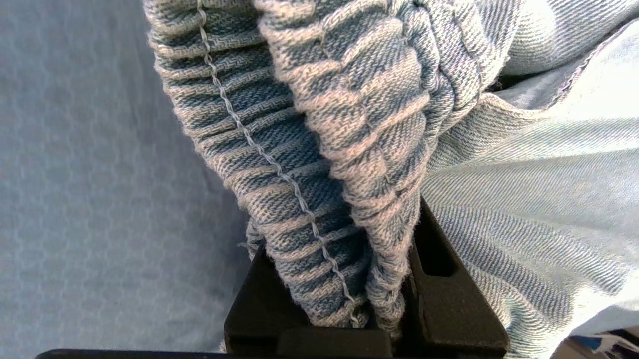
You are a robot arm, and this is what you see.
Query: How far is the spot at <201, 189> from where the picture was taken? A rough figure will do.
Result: around 13 centimeters
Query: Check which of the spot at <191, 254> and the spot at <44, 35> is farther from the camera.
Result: the spot at <191, 254>
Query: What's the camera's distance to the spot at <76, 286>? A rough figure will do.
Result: around 13 centimeters
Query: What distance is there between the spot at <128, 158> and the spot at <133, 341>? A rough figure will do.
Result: around 8 centimeters
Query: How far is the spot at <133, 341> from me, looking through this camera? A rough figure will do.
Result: around 14 centimeters
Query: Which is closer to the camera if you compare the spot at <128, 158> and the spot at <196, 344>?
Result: the spot at <128, 158>
